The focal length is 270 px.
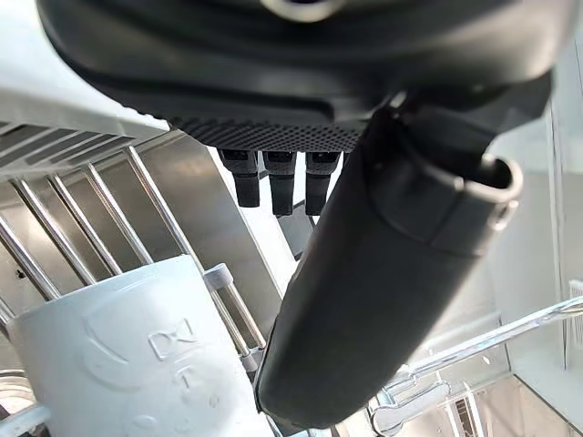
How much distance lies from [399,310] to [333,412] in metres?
0.042

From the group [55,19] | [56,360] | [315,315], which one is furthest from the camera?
[56,360]

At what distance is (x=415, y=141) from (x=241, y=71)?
0.032 metres

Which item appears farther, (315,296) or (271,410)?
(271,410)

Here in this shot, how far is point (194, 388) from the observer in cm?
11.5

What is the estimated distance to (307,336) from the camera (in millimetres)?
67

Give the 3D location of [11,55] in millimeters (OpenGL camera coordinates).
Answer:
(-105, 63, -93)

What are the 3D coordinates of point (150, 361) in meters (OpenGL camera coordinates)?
(-0.060, -0.052, -0.107)

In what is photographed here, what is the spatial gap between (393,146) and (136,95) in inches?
1.96

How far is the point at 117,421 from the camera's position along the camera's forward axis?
3.82 inches

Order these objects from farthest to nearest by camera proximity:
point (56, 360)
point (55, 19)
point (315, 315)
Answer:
point (56, 360) > point (315, 315) > point (55, 19)

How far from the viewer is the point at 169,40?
0.140ft

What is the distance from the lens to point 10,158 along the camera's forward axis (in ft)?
0.392

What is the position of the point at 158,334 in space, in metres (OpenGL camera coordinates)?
(-0.059, -0.042, -0.110)

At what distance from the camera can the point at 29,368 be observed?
98mm

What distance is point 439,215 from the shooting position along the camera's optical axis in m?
0.049

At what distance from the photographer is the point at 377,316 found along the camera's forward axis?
2.37 inches

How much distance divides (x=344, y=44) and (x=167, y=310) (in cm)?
11.7

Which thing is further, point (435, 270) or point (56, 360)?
point (56, 360)

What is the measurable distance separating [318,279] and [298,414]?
0.157ft

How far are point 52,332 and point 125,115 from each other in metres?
0.120

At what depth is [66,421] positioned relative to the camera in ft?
0.310

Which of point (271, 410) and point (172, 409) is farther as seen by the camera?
point (172, 409)
